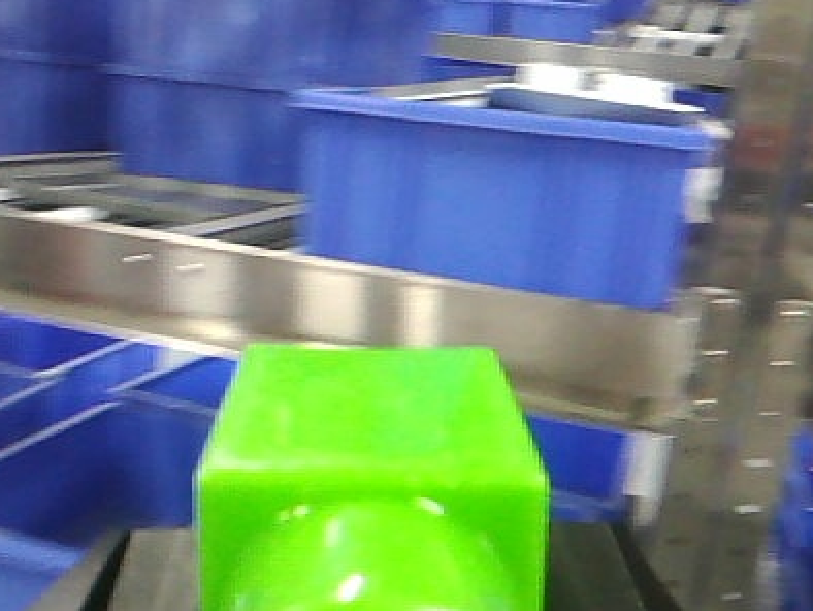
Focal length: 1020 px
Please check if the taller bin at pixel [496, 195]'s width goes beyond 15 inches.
no
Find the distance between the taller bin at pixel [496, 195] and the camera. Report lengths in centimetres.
88.8
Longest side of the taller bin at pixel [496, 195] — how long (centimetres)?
33.1
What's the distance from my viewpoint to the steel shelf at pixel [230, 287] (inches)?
37.5
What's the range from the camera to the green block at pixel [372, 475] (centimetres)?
9.1
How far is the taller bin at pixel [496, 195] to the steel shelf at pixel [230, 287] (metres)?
0.260
